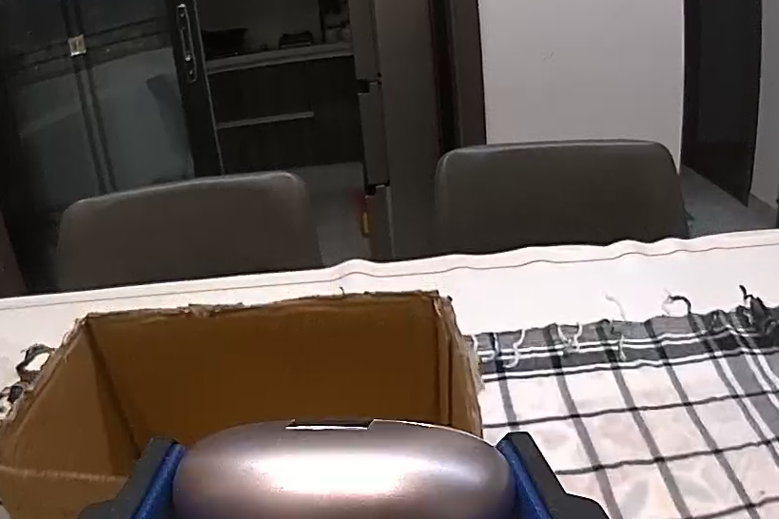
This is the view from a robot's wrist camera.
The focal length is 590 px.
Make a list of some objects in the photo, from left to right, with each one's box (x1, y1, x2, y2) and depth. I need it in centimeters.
1. black leather chair: [56, 171, 322, 290]; 74.3 cm
2. black leather chair: [436, 141, 688, 254]; 75.8 cm

